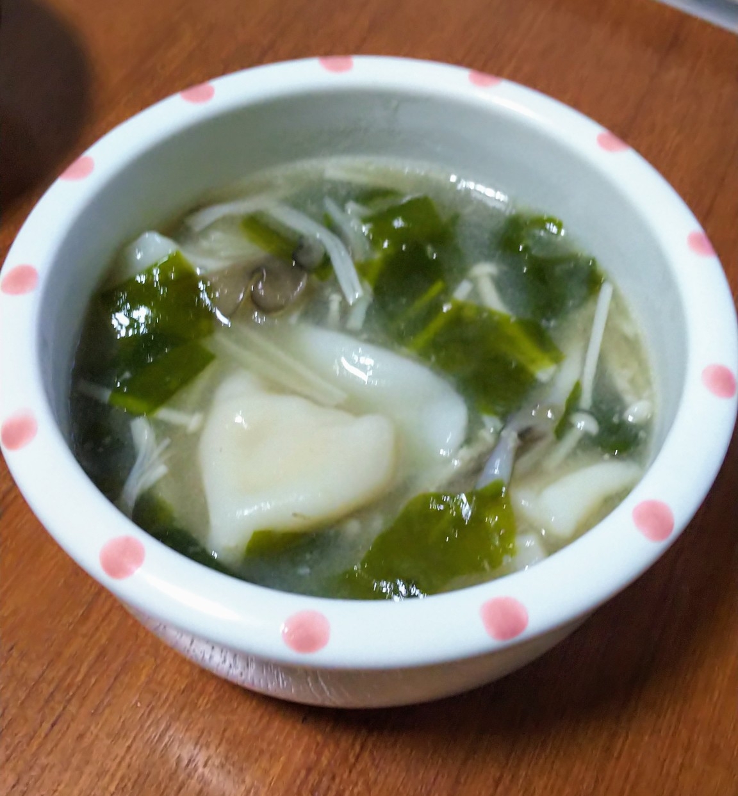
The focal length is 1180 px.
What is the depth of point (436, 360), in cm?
21.5
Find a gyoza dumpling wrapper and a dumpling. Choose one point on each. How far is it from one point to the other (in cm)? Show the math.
Gyoza dumpling wrapper: at (286, 462), depth ≈ 19.4 cm
Dumpling: at (389, 396), depth ≈ 21.0 cm
Offset across the image ≈ 2.0 cm
Depth offset = 21.0 − 19.4 = 1.6 cm
Straight-line distance = √(offset across the image² + depth offset²) = √(2.0² + 1.6²) = 2.6 cm
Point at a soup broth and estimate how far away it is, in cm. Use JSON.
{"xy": [361, 384], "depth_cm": 21.2}
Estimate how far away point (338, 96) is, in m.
0.22
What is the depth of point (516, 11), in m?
0.30
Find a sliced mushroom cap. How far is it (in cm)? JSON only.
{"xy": [277, 284], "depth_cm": 22.5}
